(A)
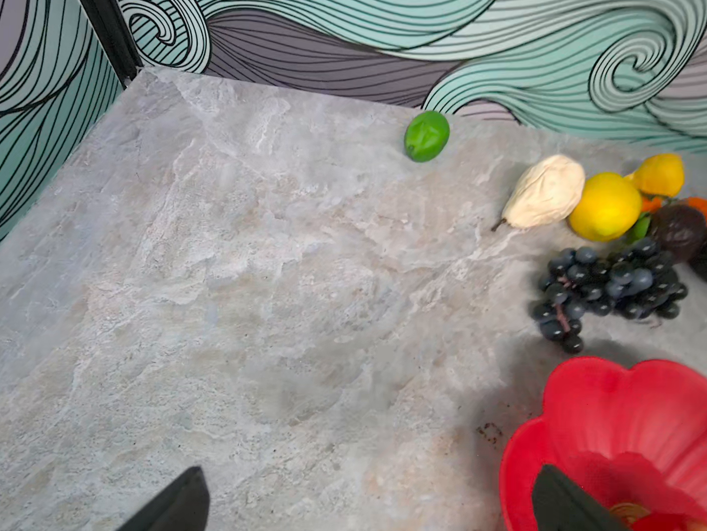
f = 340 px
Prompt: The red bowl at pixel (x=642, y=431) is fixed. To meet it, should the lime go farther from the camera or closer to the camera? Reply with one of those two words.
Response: closer

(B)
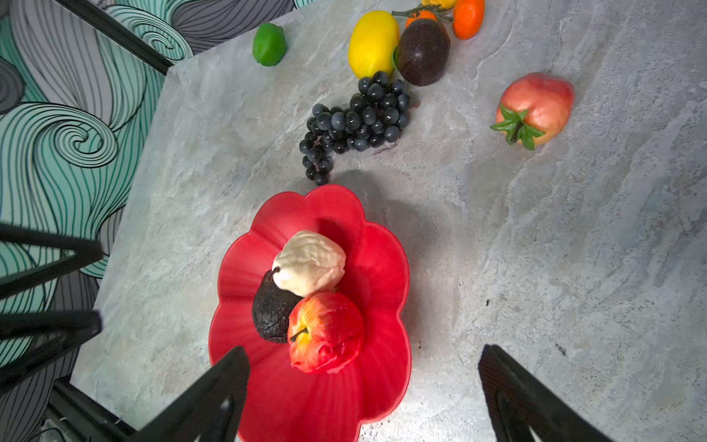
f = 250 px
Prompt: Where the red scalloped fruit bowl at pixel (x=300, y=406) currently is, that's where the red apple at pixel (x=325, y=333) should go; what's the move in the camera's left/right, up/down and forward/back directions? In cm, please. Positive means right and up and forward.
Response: [-3.1, -8.4, 3.6]

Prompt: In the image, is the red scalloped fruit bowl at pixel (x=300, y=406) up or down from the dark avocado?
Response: down

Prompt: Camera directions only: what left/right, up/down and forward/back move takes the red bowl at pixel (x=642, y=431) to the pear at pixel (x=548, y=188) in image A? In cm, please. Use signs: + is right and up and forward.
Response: [-3.1, 21.2, 9.0]

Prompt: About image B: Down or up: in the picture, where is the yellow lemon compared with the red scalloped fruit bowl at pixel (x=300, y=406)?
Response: up

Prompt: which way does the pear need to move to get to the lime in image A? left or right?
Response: left

